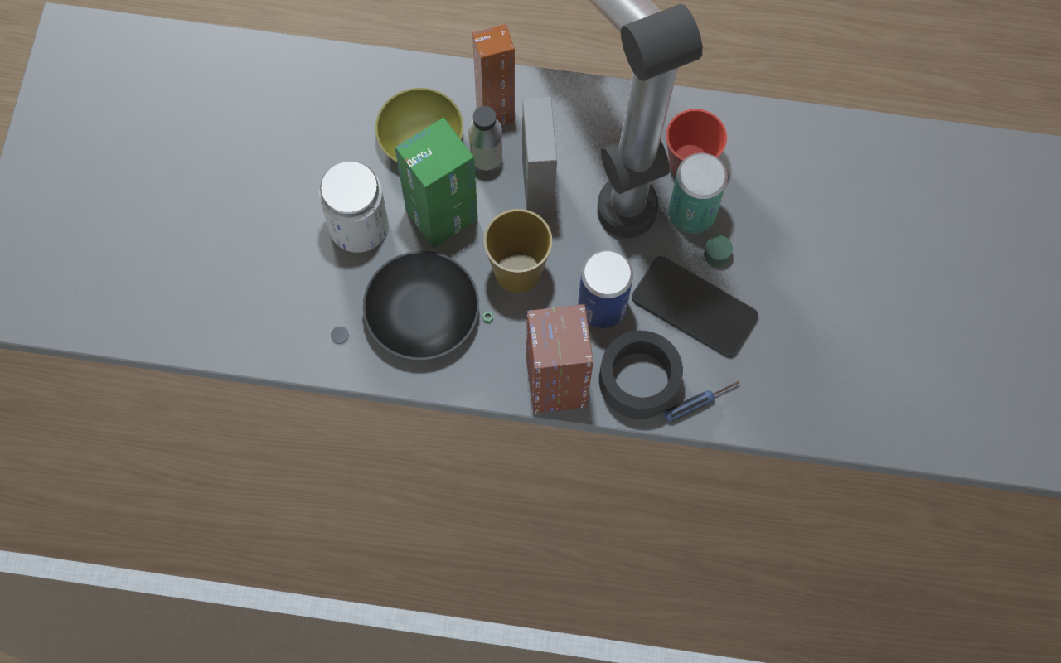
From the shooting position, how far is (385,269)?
199.5 centimetres

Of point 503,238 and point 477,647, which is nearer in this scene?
point 477,647

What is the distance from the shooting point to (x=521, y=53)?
3135mm

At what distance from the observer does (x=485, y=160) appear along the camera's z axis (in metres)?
2.028

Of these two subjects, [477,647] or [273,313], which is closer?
[477,647]

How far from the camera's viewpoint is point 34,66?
212.2 centimetres

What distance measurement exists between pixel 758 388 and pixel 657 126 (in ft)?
1.344

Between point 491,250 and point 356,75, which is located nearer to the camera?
point 491,250

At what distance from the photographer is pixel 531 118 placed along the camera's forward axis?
1.900m

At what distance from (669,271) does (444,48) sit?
1286 mm

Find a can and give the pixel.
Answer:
(605, 287)

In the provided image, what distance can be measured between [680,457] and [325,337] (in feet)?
3.444

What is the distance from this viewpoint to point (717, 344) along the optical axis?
198.3 centimetres

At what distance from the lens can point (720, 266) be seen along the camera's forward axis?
2.028m

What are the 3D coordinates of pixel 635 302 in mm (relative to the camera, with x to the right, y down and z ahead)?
(141, -38, 2006)

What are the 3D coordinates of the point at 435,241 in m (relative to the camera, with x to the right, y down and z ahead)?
(-0.128, -0.122, 2.019)

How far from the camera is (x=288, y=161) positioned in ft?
6.811

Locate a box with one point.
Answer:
(559, 358)

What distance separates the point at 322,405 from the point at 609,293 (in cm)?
112.7
